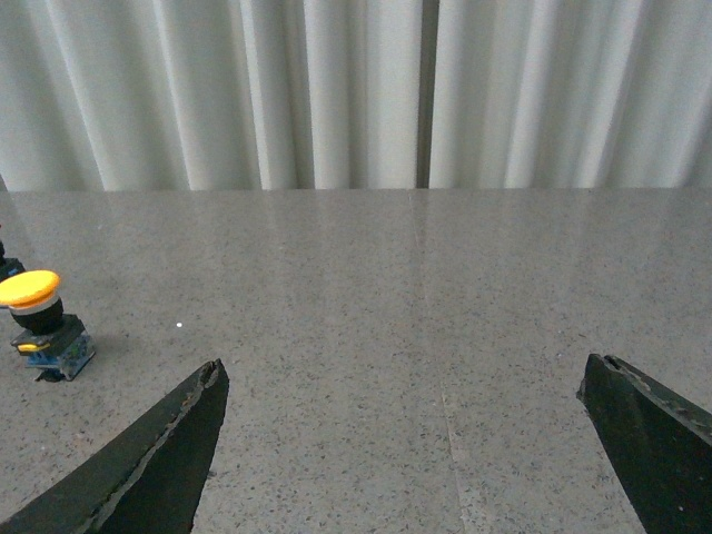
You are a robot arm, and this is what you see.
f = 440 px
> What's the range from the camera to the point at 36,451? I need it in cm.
27.5 cm
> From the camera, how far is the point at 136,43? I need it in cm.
63.0 cm
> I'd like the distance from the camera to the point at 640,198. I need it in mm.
640 mm
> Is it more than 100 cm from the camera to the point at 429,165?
no
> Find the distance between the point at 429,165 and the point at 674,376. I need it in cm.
45.1 cm
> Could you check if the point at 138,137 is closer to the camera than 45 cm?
no
